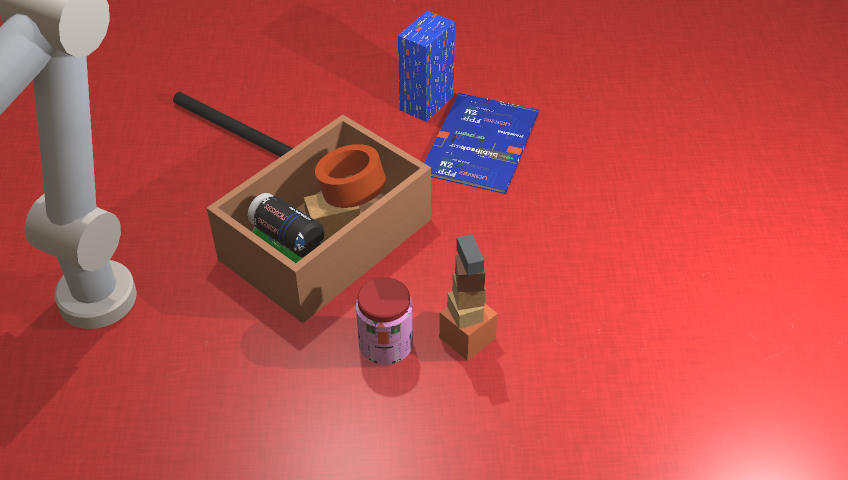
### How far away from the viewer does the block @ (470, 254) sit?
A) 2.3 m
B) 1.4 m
B

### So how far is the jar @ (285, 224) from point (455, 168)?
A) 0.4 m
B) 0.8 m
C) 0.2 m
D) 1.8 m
A

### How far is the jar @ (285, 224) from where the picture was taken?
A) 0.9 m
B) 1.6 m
B

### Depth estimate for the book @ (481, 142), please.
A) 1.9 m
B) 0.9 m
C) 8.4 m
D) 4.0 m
A

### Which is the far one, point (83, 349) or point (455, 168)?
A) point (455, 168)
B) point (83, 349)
A

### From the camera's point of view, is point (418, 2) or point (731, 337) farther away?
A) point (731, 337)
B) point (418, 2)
B

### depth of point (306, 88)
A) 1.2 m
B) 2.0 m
B

